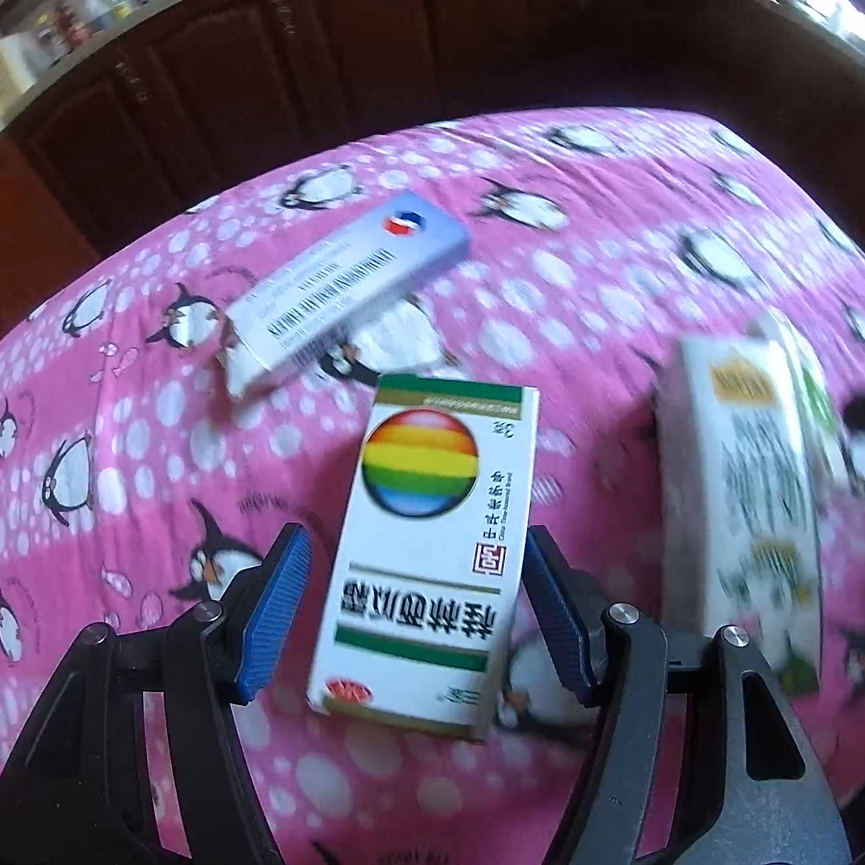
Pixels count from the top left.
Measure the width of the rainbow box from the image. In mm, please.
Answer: 49 mm
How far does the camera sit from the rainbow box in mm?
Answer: 104 mm
